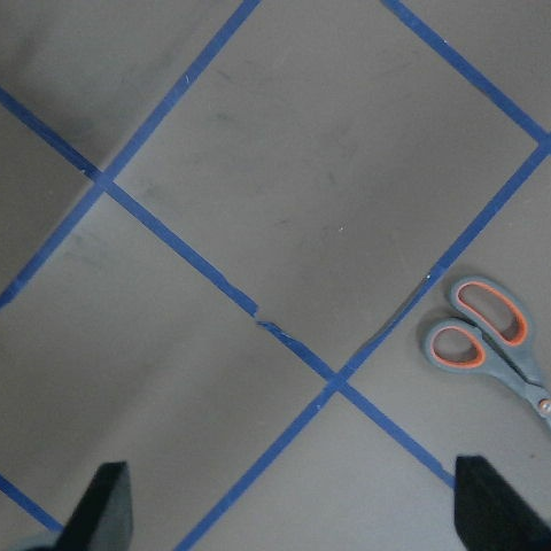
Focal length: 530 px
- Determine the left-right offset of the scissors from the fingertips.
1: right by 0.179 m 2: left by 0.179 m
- 1
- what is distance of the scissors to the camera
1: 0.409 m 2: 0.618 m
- 1
